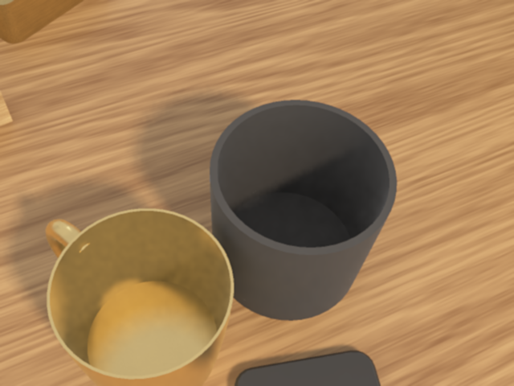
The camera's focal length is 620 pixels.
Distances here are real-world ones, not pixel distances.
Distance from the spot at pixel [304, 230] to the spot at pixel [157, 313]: 0.097 meters
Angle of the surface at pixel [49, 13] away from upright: 0°
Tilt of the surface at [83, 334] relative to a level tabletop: 84°
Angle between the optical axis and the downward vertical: 33°
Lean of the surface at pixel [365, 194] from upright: 1°
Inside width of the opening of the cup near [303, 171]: 0.080 meters
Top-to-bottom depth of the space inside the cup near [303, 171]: 0.077 meters
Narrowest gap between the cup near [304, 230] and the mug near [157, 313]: 0.007 meters
